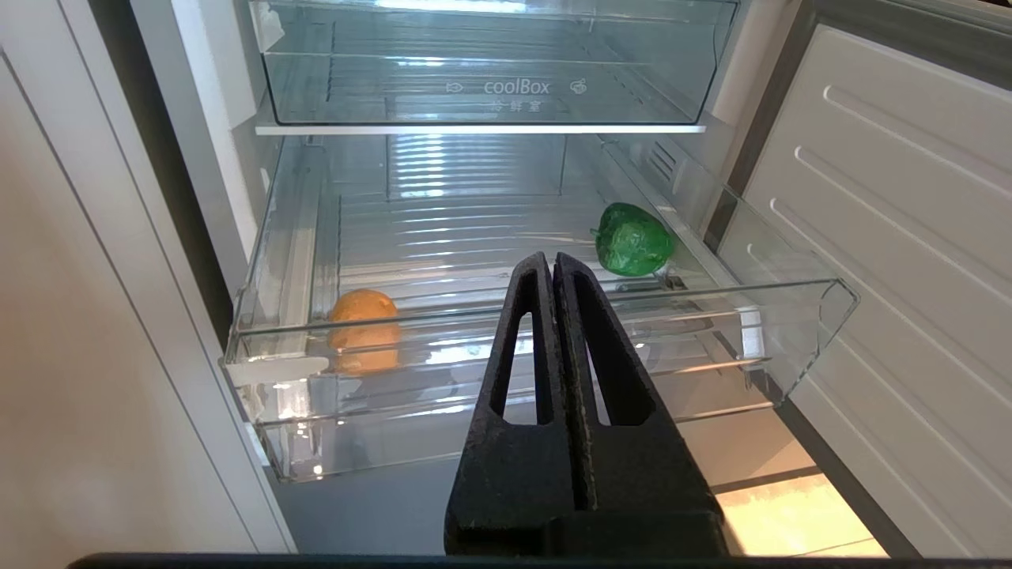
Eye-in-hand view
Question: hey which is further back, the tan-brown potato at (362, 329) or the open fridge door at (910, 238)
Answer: the open fridge door

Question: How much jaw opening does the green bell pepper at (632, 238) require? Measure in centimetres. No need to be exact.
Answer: 9 cm

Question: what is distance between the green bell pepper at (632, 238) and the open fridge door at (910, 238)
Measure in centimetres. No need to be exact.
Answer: 24 cm

